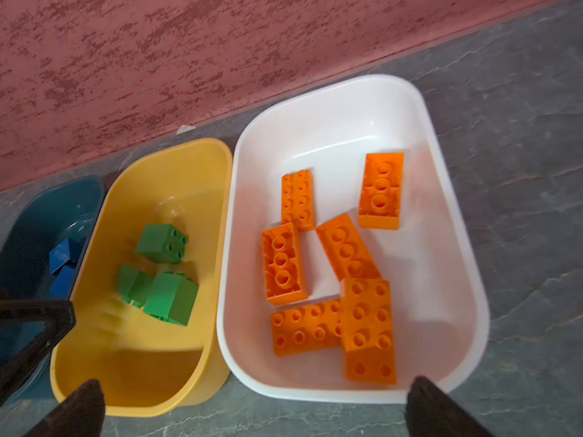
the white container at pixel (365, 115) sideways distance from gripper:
Right by 11.4 centimeters
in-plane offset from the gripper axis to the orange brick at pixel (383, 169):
Right by 12.2 centimeters; up by 0.1 centimeters
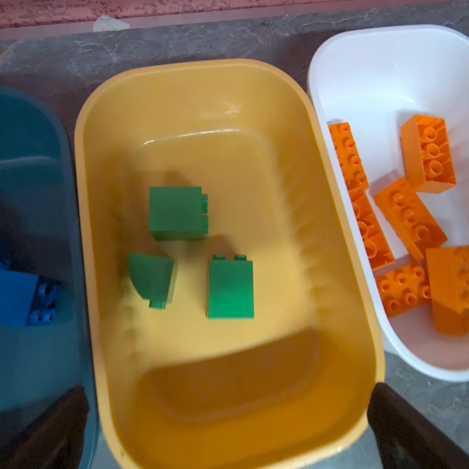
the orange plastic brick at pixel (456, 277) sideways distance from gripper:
Right by 17.7 centimeters
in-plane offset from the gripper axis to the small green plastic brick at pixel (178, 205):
Left by 3.4 centimeters; up by 1.3 centimeters
